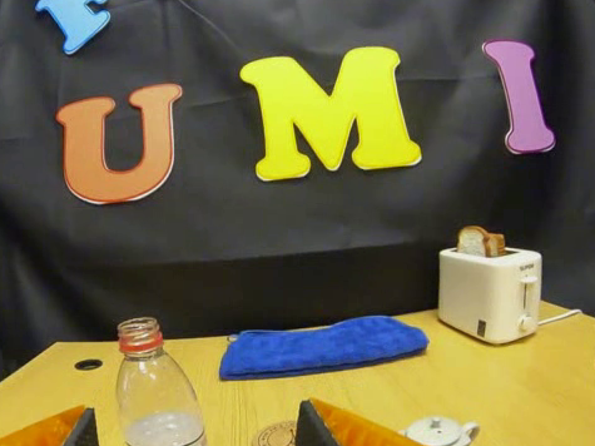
Depth reading at the spot at (x=103, y=316)?
Approximately 75.0 centimeters.
Depth reading at the spot at (x=227, y=375)?
Approximately 54.8 centimeters.
Depth reading at the spot at (x=520, y=148)?
Approximately 74.4 centimeters.
Depth reading at the spot at (x=87, y=297)?
Approximately 74.0 centimeters.
